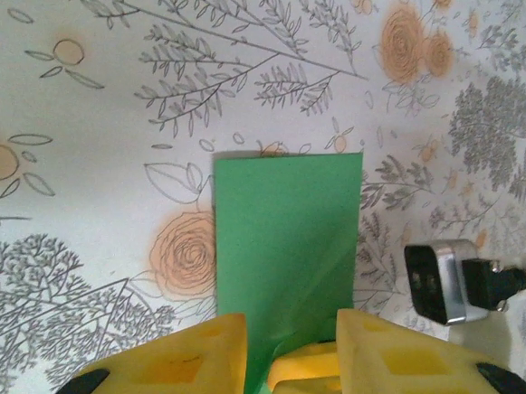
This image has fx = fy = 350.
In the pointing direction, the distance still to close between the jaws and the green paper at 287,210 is 3.6 in.
